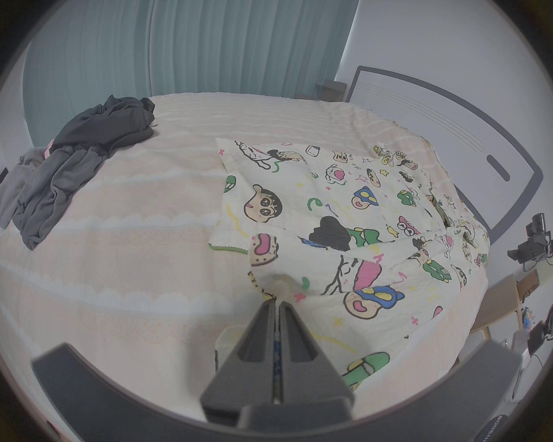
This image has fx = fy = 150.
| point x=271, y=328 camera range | 0.064 m |
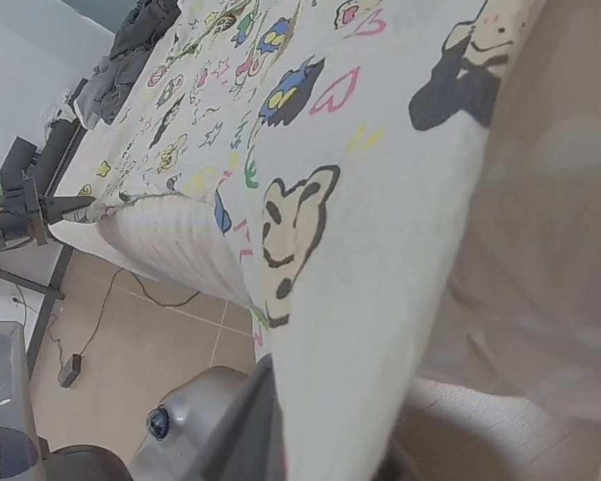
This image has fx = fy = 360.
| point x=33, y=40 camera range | 1.989 m |
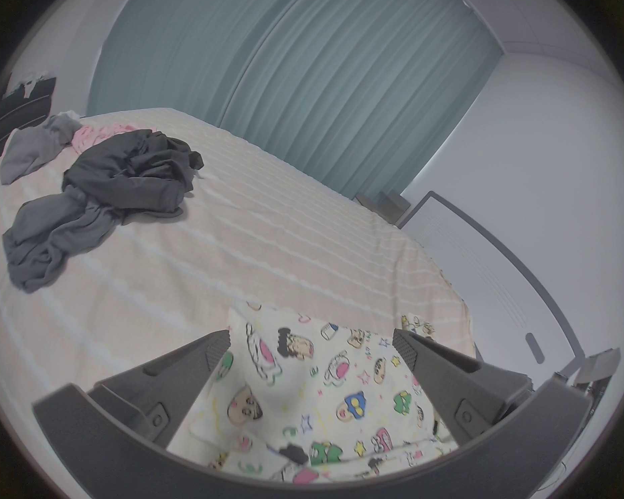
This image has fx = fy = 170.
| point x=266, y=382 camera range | 0.156 m |
